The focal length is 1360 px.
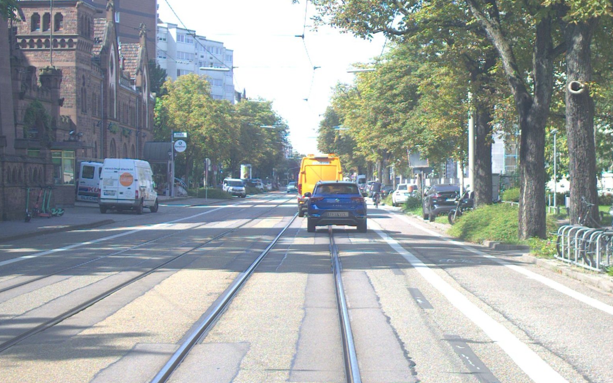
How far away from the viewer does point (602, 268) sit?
75.4 feet

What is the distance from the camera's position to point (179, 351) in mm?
11875

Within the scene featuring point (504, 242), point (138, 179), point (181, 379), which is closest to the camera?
point (181, 379)

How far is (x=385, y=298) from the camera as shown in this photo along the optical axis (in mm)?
17502

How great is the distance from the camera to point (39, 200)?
162 feet

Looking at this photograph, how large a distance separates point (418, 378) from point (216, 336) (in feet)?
10.3

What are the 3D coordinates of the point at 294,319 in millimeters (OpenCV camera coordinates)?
(-127, 1374, 14681)

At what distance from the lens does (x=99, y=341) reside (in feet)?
40.8

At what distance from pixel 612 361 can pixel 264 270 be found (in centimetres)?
1196

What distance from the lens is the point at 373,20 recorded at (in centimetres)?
4170

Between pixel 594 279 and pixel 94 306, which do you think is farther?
pixel 594 279

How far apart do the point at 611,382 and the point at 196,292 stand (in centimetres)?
845

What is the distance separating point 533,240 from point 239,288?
1485 cm

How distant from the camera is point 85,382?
32.8ft

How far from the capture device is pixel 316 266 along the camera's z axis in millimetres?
23703

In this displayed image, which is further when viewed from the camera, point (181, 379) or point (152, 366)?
point (152, 366)

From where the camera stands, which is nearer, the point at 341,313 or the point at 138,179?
the point at 341,313

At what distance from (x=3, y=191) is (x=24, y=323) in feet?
102

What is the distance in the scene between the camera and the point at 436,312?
15854 millimetres

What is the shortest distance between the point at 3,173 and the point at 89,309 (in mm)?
29952

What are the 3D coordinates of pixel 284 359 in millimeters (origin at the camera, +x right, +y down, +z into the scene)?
(-184, 1388, 11322)

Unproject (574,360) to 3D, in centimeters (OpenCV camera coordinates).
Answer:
(229, 144, 1161)

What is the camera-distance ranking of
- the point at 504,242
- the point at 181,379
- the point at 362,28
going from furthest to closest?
the point at 362,28, the point at 504,242, the point at 181,379
